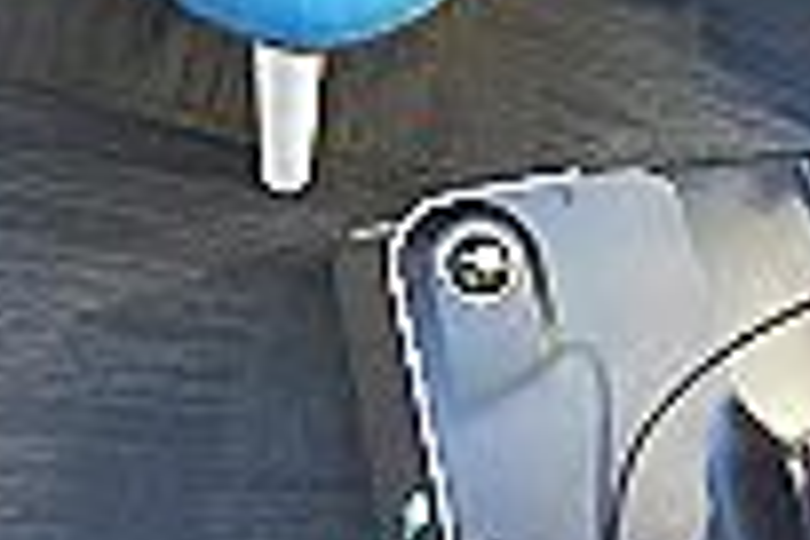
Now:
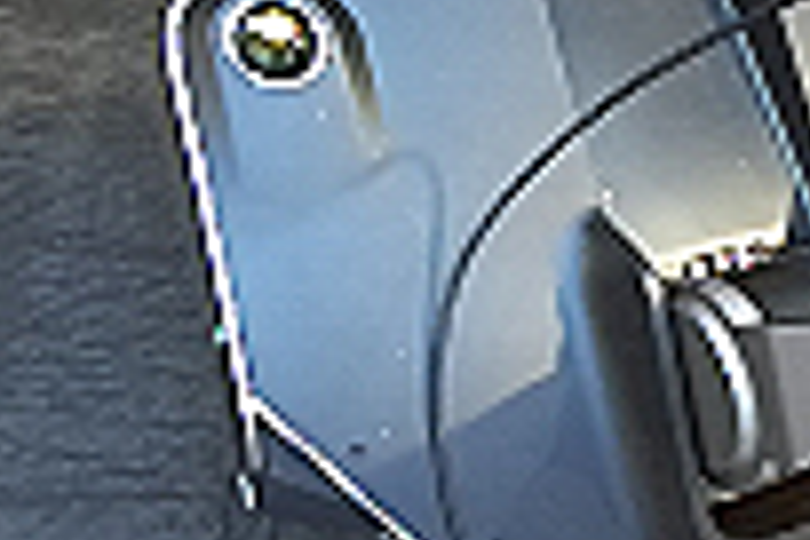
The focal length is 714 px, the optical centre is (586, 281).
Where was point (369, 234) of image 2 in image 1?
[552, 426]
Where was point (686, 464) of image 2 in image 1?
out of view
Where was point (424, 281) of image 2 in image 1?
[597, 467]
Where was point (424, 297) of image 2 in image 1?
[597, 481]
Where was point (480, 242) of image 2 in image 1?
[643, 430]
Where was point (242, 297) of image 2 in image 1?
[456, 488]
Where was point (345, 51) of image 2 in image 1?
[528, 265]
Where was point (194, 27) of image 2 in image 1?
[415, 251]
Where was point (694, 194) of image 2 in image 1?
[807, 371]
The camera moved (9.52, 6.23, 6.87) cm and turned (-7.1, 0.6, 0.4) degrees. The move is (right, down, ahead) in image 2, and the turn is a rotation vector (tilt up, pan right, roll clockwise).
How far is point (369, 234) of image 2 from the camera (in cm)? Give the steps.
Same point in image 1: (552, 426)
Lens distortion: small
With the camera's turn undone = (552, 426) rotated by (7.1, -0.6, -0.4) degrees = (546, 336)
Shift in x = 546 - 369 = 177 px
Pixels from centre = 546 - 586 = -40 px
Depth = (focal length * move right - pixels from centre * move ahead) / shift = (714 * 9.52 - (-40) * 6.87) / 177 = (6797.28 - (-274.8)) / 177 = 7072.08 / 177 = 40.0 cm
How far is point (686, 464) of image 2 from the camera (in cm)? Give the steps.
Same point in image 1: out of view, so can't triangulate
Estimated depth ~ 40.8 cm
